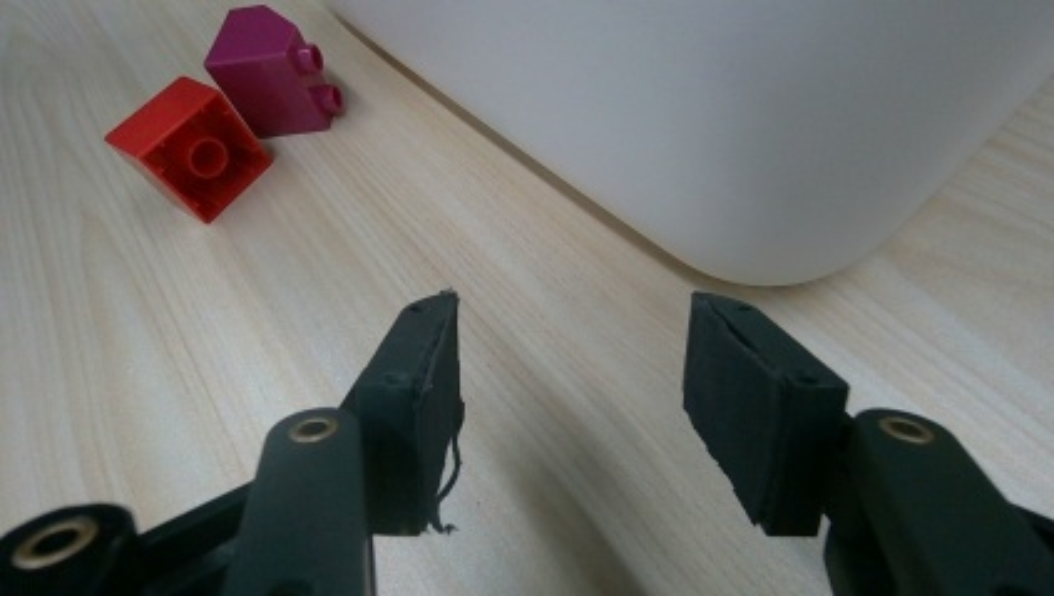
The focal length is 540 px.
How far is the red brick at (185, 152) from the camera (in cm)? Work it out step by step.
Physical span ≈ 3.1 cm
Edges: (159, 179), (231, 107)
Span in the image = √((231 − 159)² + (179 − 107)²) = 102 px
Distance = focal length × physical span / span in the image = 540 × 3.1 / 102 = 16.4 cm
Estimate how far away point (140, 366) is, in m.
0.154
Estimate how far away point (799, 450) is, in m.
0.069
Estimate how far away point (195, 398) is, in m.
0.147
